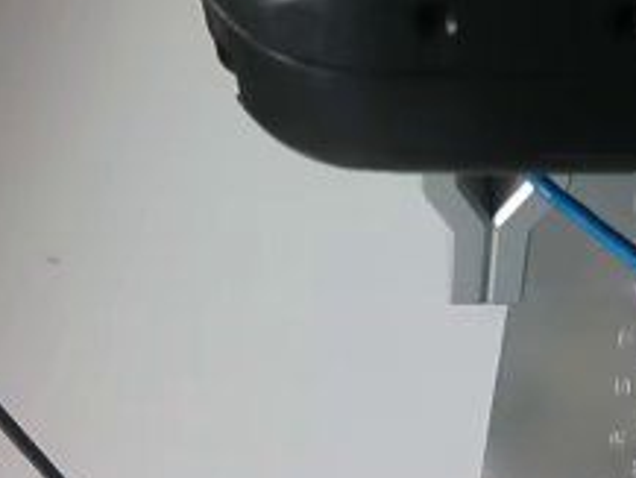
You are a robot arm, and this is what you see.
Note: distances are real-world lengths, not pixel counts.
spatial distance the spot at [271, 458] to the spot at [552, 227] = 15.3 cm
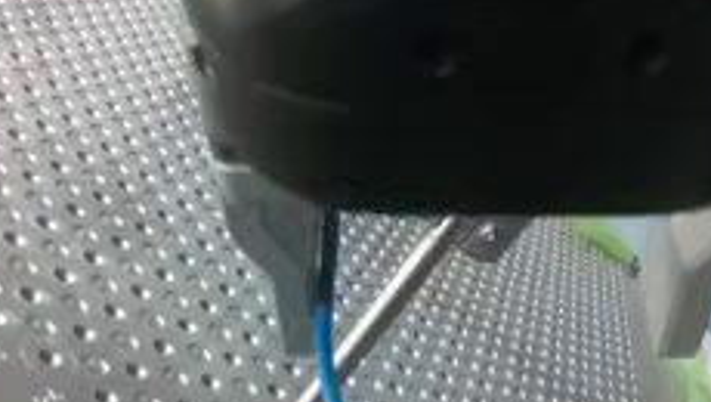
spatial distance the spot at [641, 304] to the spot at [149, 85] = 45.4 cm
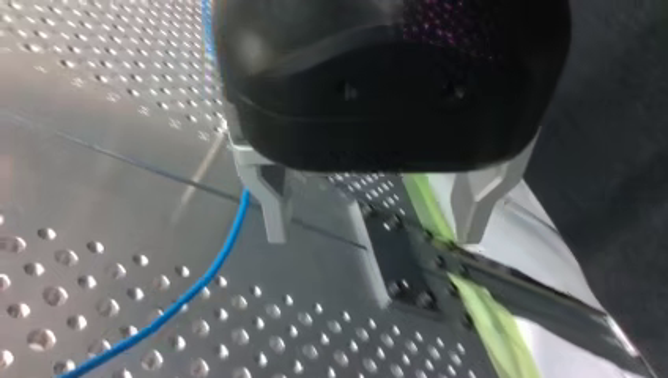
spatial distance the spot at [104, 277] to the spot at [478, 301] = 28.8 cm
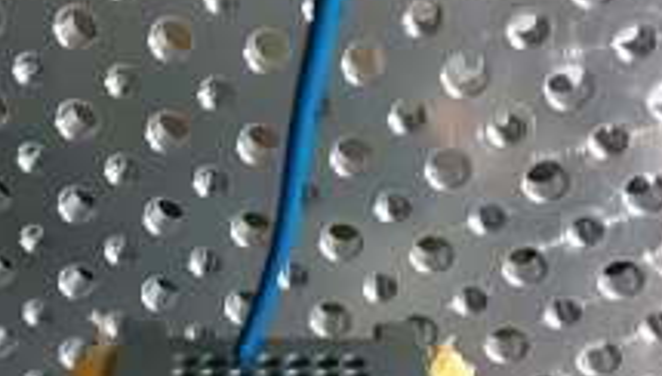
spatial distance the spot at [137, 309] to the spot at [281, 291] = 3.5 cm
